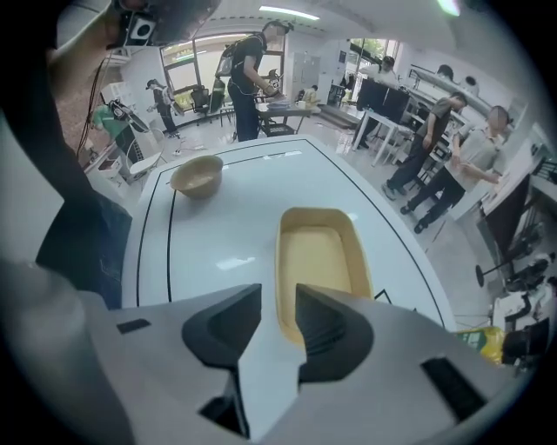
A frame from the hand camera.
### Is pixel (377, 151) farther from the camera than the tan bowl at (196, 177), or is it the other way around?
pixel (377, 151)

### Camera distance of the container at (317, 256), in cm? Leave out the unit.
19.4

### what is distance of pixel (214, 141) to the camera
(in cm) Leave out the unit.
213.3

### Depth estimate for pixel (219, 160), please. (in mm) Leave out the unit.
252

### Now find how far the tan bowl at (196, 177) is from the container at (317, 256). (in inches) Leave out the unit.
12.0

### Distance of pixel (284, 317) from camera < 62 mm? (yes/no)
no

